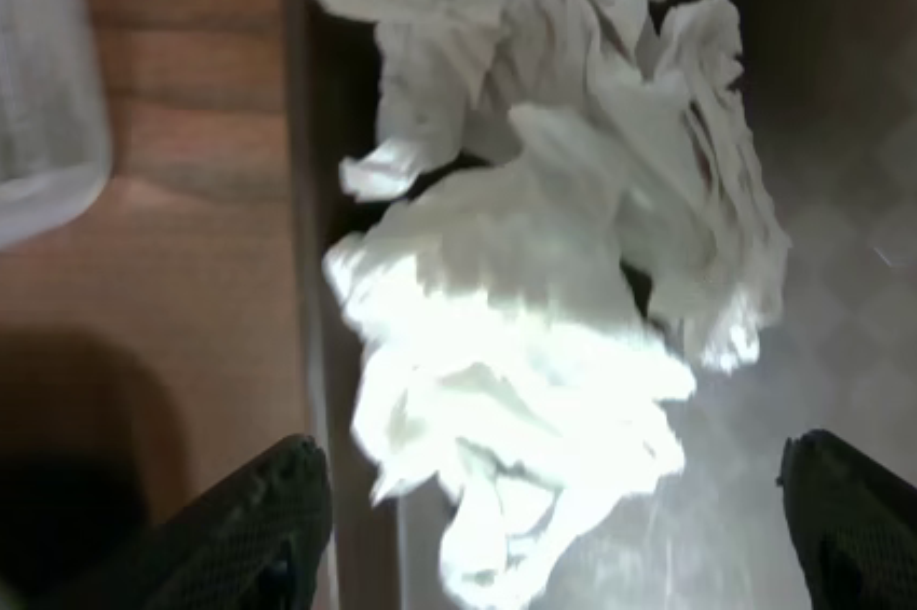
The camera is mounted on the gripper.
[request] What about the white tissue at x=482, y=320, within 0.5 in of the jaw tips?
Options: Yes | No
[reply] No
